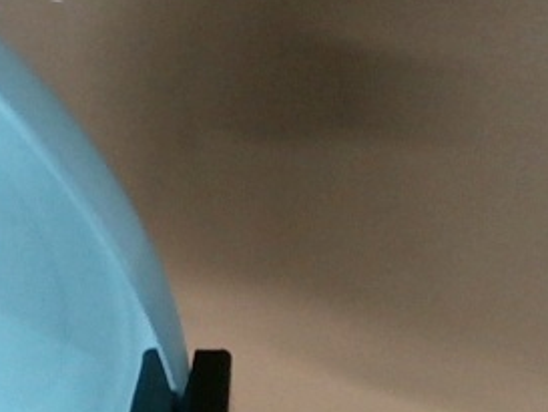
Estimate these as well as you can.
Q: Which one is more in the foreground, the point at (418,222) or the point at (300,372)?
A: the point at (418,222)
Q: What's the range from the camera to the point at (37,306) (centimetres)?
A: 18.2 cm
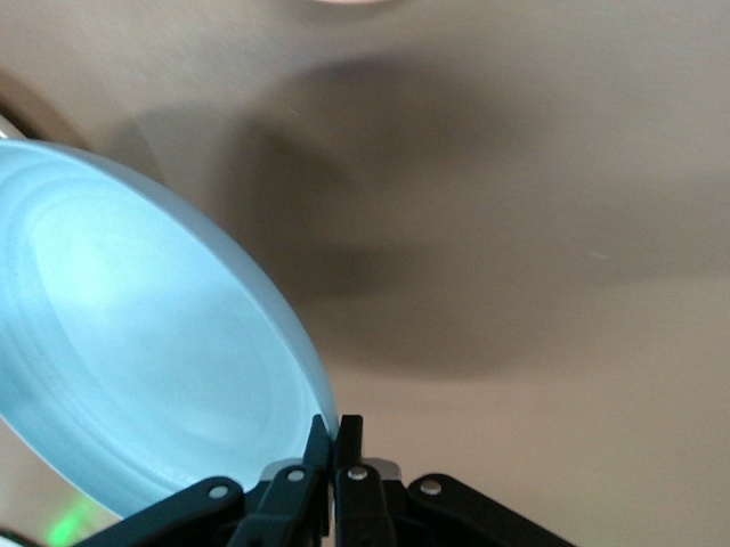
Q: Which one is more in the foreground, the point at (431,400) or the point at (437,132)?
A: the point at (437,132)
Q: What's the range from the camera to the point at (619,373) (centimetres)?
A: 26.1 cm
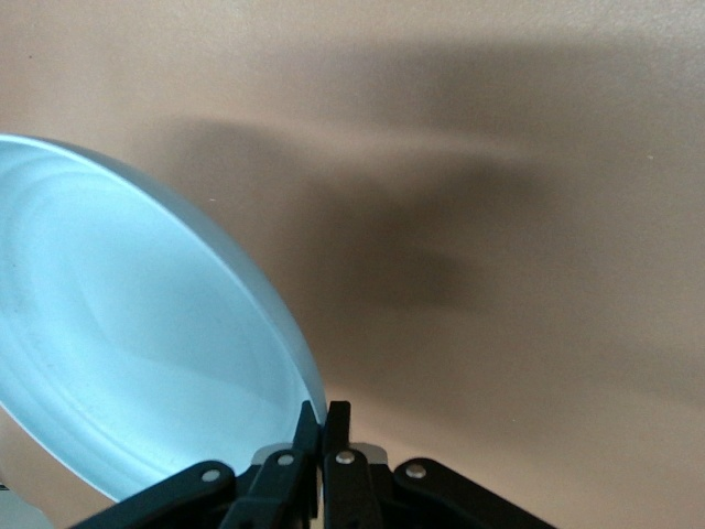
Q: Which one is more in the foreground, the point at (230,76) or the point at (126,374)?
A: the point at (126,374)
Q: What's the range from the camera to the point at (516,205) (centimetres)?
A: 20.3 cm
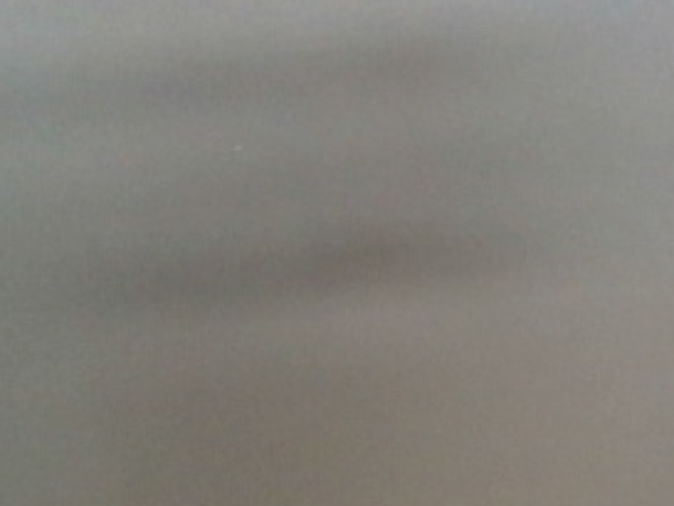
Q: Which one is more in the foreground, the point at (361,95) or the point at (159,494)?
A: the point at (361,95)
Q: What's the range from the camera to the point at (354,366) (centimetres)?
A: 57.4 cm
